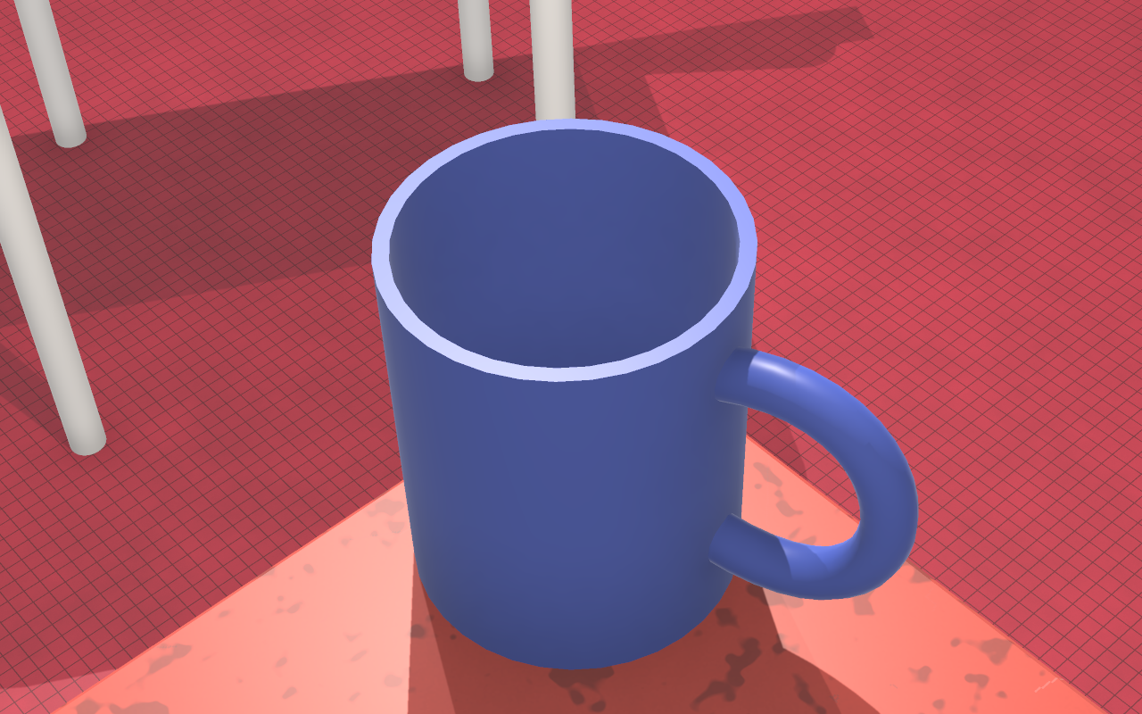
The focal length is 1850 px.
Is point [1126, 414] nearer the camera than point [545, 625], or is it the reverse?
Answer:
point [545, 625]
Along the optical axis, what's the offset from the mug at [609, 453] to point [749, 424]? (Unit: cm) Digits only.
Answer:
111.7
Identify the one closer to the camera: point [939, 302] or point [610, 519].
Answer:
point [610, 519]
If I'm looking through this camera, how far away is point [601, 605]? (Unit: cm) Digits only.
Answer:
33.9
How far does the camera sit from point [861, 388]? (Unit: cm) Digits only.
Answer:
144.9
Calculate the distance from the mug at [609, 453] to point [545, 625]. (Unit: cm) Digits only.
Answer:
5.0
